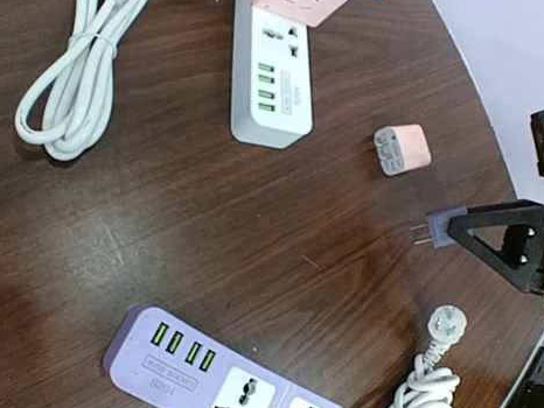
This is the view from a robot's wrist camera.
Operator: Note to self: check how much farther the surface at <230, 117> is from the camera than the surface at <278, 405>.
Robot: 59 mm
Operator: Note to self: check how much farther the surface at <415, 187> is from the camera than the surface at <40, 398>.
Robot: 191 mm
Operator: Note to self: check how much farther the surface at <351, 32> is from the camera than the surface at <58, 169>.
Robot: 157 mm
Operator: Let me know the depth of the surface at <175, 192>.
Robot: 247 mm
